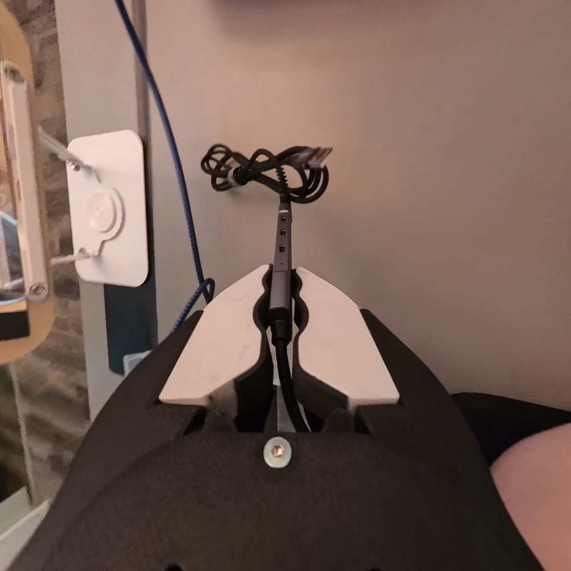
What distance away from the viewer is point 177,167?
310 mm

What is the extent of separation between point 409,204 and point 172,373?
10.21 inches

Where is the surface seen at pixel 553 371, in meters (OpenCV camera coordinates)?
(0.249, 0.080, 0.223)

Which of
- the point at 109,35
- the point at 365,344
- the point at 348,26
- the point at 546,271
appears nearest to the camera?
the point at 365,344

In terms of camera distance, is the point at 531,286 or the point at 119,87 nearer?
the point at 531,286

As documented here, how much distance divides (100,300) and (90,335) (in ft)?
0.258

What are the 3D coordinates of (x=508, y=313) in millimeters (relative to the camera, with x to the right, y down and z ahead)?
(213, 27, 229)

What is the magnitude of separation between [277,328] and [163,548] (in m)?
0.066

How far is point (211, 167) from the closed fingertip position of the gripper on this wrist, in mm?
229

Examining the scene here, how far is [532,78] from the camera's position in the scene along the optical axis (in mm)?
200

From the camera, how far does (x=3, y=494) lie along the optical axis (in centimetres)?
241.0

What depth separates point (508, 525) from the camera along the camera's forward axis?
0.143 feet

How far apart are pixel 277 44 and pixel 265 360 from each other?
346 millimetres

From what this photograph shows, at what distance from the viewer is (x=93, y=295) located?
423mm

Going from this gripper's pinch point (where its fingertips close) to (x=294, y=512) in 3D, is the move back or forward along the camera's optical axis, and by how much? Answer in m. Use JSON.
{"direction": "back", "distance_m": 0.102}

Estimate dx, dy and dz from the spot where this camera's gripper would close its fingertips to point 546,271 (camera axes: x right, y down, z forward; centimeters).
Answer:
(23.4, -0.3, 7.1)

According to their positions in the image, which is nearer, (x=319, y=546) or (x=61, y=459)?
(x=319, y=546)

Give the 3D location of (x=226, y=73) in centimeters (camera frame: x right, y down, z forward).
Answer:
(-7.1, -25.6, 28.8)

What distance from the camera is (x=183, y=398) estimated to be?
0.210 feet

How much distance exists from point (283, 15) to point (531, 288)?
37.4 cm

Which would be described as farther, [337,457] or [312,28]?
[312,28]

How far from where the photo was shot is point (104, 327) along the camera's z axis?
0.425 metres

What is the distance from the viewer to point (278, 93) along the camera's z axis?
27.2cm

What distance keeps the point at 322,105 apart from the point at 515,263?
0.248 m

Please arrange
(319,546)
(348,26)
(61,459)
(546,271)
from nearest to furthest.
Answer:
(319,546) → (546,271) → (348,26) → (61,459)

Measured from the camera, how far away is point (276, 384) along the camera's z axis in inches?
12.46

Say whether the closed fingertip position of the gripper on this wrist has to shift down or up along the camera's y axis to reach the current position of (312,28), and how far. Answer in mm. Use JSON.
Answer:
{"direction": "up", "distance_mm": 260}
